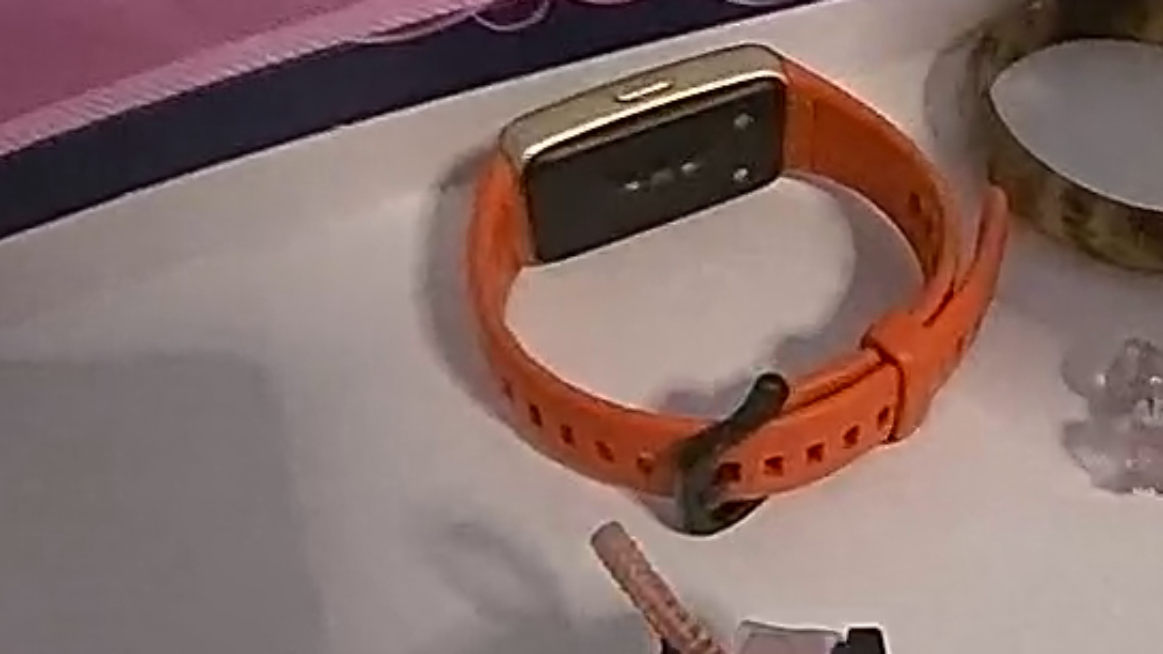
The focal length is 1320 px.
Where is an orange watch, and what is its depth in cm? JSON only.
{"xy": [636, 154], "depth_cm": 18.1}
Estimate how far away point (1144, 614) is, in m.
0.155
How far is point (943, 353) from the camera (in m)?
0.166
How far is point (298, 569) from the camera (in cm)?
15.8
